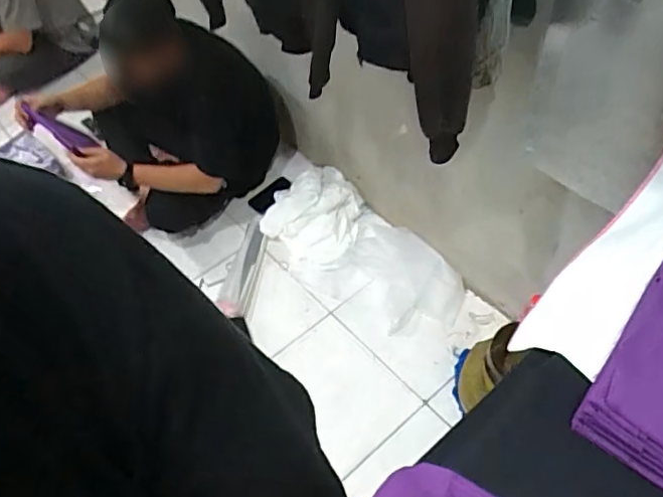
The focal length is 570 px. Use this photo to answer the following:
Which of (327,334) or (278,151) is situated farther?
(278,151)

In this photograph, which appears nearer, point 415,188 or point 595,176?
point 595,176

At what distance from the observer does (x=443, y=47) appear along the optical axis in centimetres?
77.5

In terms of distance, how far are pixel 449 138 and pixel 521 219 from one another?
1.866ft

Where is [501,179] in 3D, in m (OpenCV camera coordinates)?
(0.417, -0.169, 1.380)

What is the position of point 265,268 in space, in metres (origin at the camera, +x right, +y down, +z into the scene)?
(-0.204, 0.061, 1.783)

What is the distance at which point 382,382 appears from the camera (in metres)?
1.558

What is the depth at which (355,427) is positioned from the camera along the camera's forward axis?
1544mm

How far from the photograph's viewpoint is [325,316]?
164.9cm

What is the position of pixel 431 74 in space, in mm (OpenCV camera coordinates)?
(150, -261, 854)

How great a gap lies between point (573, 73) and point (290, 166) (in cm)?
110.8

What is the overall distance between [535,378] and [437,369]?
909 mm

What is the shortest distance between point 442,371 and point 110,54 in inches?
55.55

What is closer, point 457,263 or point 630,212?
point 630,212

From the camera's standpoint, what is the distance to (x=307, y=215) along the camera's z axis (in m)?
1.785

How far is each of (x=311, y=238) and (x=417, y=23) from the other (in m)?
1.058

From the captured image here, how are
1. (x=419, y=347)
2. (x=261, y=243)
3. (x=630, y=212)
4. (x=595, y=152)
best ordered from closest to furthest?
(x=630, y=212)
(x=595, y=152)
(x=419, y=347)
(x=261, y=243)

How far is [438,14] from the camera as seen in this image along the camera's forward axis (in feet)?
2.309

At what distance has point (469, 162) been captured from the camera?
4.659 ft

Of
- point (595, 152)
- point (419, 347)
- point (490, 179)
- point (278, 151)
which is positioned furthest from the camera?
point (278, 151)

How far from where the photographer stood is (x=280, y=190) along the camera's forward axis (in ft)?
6.007

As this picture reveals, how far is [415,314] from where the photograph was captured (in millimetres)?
1620

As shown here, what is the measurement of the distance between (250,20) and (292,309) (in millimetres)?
811
